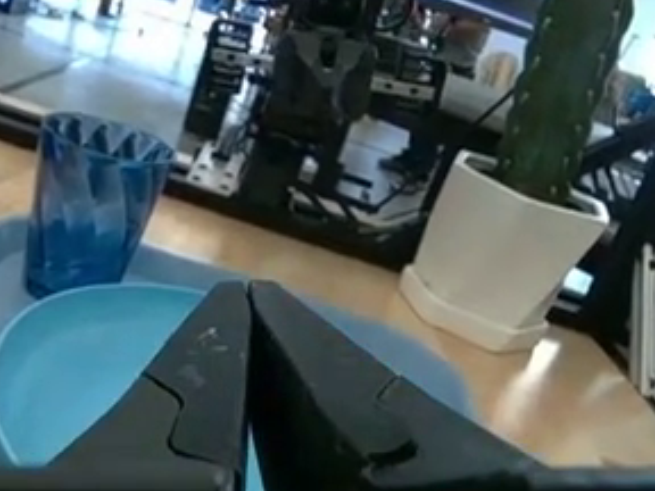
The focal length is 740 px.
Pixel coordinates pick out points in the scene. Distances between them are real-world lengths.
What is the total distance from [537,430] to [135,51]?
570.7cm

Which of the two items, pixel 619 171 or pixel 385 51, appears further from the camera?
pixel 619 171

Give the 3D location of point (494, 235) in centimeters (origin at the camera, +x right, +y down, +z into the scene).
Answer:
(13.9, -1.0, 67.5)

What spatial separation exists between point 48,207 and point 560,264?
1.458 feet

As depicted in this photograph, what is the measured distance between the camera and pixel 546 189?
27.09 inches

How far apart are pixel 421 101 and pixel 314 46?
10.3 cm

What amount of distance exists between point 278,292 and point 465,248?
0.603 metres

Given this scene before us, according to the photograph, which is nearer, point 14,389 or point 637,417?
point 14,389

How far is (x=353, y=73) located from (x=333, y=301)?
209 millimetres

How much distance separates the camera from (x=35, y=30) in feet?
18.180

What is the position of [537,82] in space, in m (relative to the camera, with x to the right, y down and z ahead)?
(0.175, -0.140, 0.668)

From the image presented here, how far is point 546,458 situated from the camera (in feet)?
1.815

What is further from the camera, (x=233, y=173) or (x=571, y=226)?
(x=233, y=173)

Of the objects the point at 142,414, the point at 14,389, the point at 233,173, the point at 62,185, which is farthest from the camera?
the point at 233,173

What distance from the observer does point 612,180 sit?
851 mm

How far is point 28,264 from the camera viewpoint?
485 millimetres

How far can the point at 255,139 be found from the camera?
2.532 ft

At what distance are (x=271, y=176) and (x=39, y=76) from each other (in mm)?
4376

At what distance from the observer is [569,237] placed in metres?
0.676

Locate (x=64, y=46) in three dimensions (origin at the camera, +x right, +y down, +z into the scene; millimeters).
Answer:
(-2050, -1562, 5437)

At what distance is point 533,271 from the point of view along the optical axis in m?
0.685

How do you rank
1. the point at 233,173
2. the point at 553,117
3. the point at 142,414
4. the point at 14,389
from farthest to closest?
the point at 233,173
the point at 553,117
the point at 14,389
the point at 142,414

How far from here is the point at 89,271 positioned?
0.480 m
